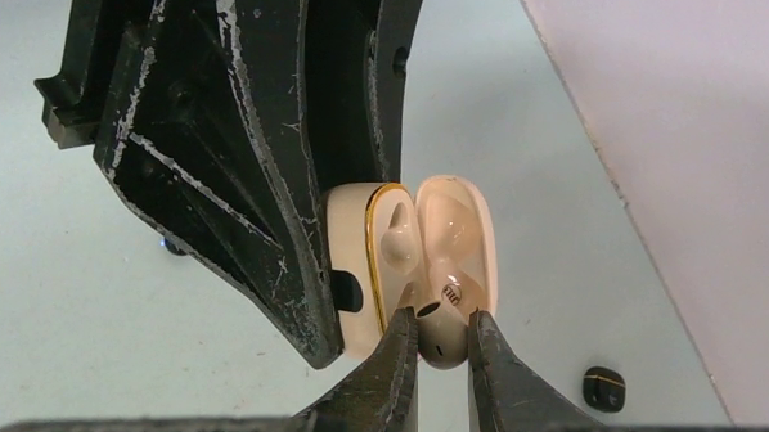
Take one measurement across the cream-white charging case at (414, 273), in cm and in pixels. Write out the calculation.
Physical span ≈ 4.2 cm
Opposite edges: (344, 281), (495, 266)
Span in the image = sqrt((495 - 344)^2 + (281 - 266)^2) = 152 px
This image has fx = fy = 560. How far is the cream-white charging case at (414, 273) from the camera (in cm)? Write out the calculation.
Depth = focal length * physical span / span in the image = 560 * 4.2 / 152 = 15.5 cm
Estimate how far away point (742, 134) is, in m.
0.593
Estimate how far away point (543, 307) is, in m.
0.575
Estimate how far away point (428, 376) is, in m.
0.478
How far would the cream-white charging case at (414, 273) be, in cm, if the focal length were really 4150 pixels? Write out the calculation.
Depth = focal length * physical span / span in the image = 4150 * 4.2 / 152 = 114.7 cm
